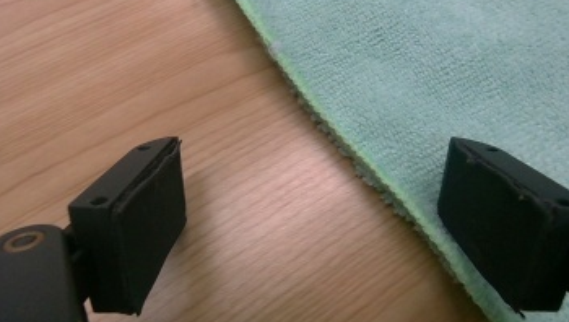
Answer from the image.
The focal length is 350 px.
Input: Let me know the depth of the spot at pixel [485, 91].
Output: 4.2 in.
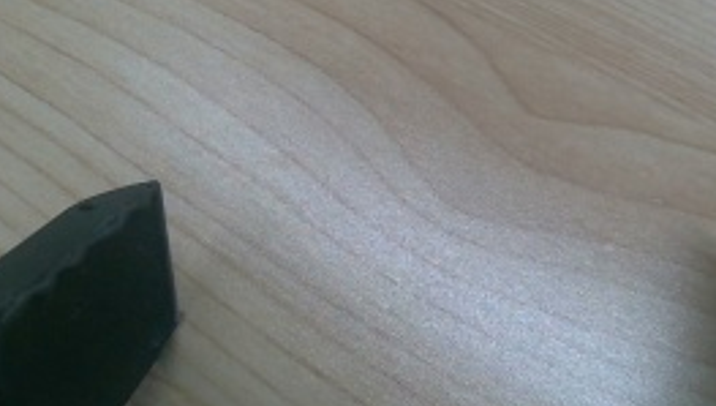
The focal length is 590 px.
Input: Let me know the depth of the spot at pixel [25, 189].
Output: 4.4 in.
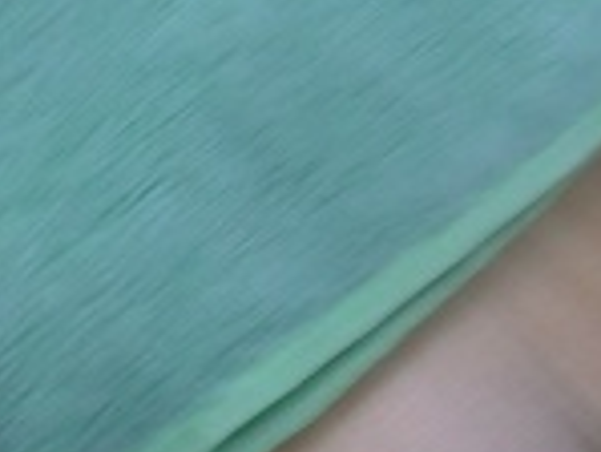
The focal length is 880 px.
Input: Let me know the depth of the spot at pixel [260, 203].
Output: 5.1 in.
